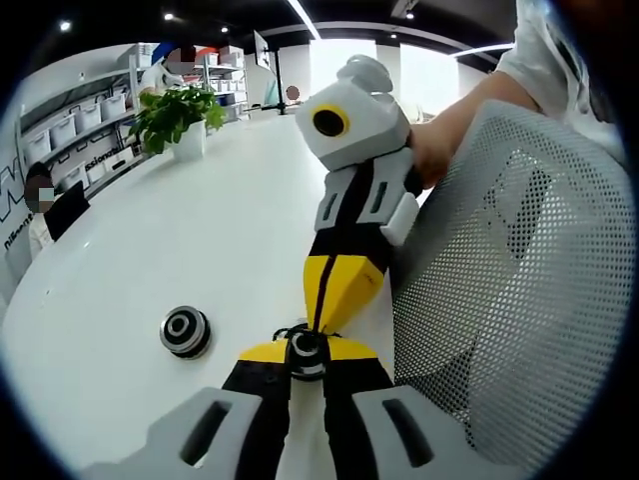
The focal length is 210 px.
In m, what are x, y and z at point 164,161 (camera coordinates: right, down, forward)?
(-0.667, -0.357, 0.698)

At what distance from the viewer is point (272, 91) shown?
1571 millimetres

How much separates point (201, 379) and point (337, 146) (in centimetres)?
20.3

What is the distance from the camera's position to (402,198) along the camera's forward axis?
11.8 cm

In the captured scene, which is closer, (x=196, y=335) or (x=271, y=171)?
(x=196, y=335)

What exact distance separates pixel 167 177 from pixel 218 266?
19.54 inches

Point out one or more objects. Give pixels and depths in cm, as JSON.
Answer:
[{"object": "wheel", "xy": [187, 331], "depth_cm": 12.3}]

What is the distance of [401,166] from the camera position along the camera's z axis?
0.414 ft

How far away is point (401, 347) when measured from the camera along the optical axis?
0.151m

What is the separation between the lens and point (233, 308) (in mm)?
164

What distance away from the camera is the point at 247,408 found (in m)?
0.047

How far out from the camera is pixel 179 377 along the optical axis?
111 millimetres

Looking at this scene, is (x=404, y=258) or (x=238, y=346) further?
(x=404, y=258)

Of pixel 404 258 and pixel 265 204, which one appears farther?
pixel 265 204

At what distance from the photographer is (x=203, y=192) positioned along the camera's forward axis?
0.360 meters

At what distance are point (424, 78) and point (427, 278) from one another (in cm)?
570.7

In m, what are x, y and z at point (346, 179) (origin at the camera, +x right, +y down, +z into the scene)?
(0.024, -0.051, 0.162)

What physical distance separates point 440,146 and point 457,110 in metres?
0.057
